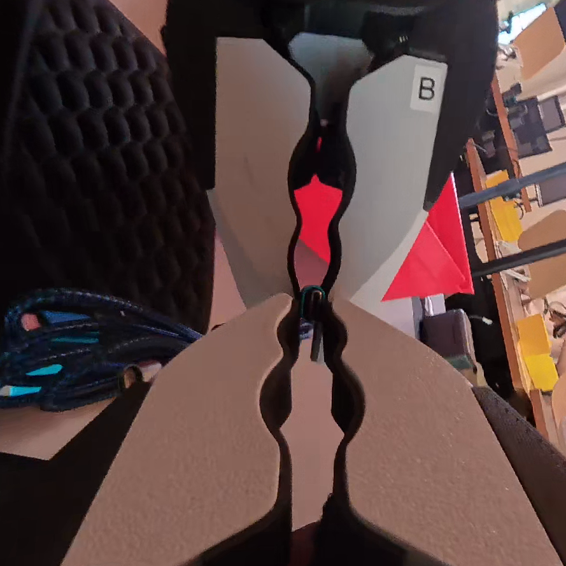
> Is the point at <175, 207> at less than 430 mm from the camera? Answer yes or no.
yes
> Could you figure out which of the point at <409, 193> and the point at <538, 193> is farther away? Answer in a sentence.
I'd go with the point at <538, 193>.
> Which lies at a shorter distance from the camera: the point at <410, 308> or the point at <470, 17>? Answer in a sentence.
It looks like the point at <470, 17> is nearer.
> Judging from the image, how far is the point at <470, 17> from the point at <410, 308>? Tell me briefly.
About 549 mm.
